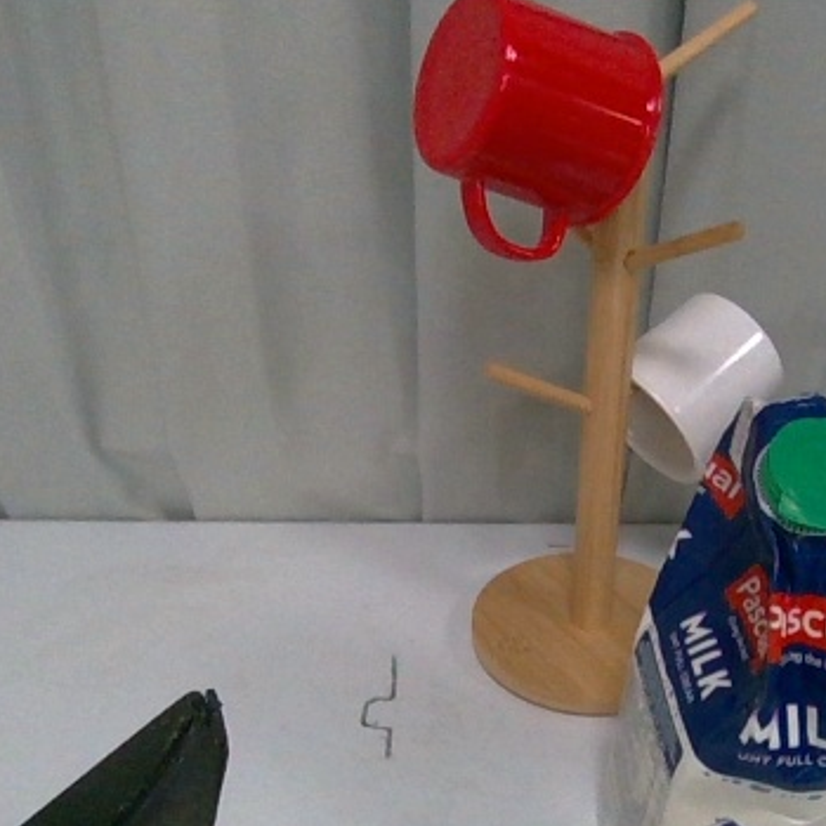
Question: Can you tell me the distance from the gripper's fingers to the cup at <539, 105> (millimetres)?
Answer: 266 millimetres

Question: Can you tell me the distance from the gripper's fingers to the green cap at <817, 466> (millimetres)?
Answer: 176 millimetres

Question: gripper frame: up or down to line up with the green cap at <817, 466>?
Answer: down

